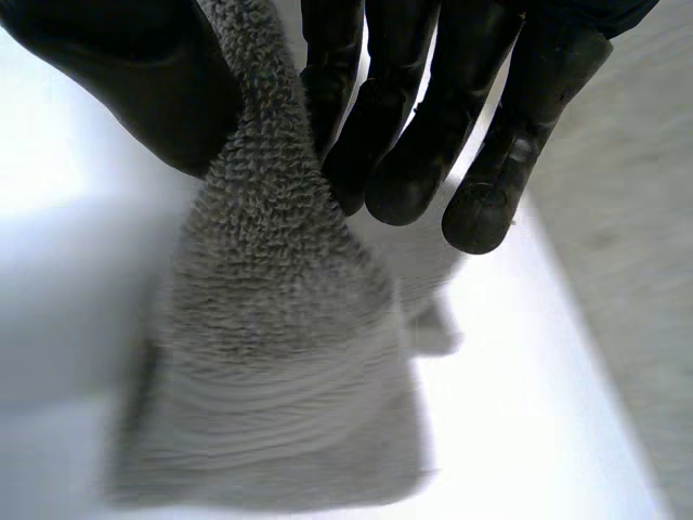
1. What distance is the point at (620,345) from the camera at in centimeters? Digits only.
59.9
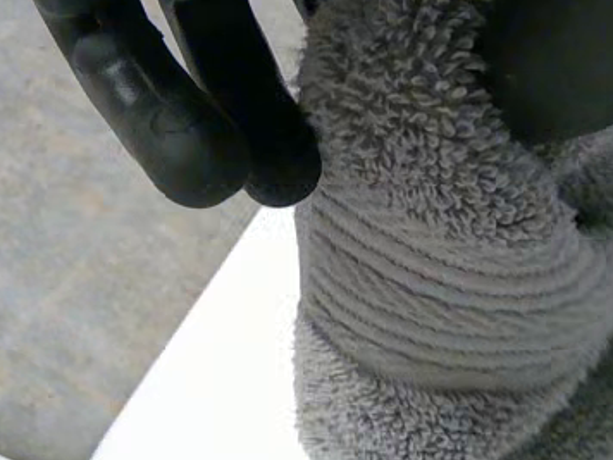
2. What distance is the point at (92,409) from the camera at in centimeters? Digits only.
73.2
